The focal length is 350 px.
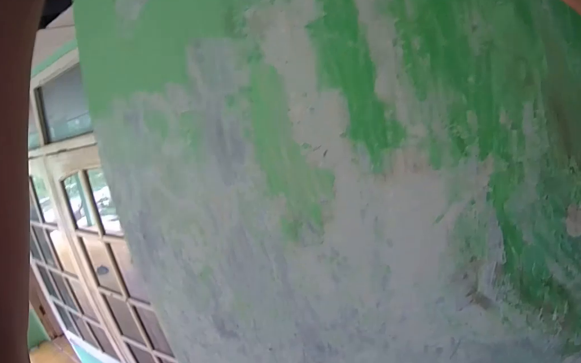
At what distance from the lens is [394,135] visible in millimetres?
229

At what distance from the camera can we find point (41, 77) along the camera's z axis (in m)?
1.239

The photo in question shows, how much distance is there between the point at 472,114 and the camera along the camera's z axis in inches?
7.94

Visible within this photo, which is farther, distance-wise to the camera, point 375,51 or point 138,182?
point 138,182

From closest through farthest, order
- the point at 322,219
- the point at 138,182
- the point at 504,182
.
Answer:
1. the point at 504,182
2. the point at 322,219
3. the point at 138,182

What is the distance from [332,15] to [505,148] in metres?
0.148

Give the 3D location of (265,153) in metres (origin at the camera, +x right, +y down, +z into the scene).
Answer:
(-0.020, -0.022, 0.274)

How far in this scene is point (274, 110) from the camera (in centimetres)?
25.8

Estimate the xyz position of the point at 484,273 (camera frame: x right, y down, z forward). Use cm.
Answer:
(14.9, 7.2, 23.1)

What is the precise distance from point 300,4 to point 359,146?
110 mm

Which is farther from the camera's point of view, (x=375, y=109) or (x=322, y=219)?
(x=322, y=219)

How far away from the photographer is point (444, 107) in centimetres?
20.8

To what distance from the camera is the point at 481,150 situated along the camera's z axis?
20.6 cm

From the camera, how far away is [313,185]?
26.5 centimetres

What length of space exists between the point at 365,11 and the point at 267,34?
0.246 feet

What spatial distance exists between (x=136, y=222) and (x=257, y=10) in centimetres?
27.5

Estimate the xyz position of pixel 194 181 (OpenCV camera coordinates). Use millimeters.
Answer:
(-89, 0, 314)

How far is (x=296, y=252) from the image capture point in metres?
0.293

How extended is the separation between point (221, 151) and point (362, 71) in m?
0.136

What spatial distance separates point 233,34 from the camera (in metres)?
0.251

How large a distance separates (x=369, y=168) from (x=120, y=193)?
11.34 inches

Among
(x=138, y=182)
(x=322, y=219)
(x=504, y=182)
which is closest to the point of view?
(x=504, y=182)

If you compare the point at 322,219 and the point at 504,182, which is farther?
the point at 322,219
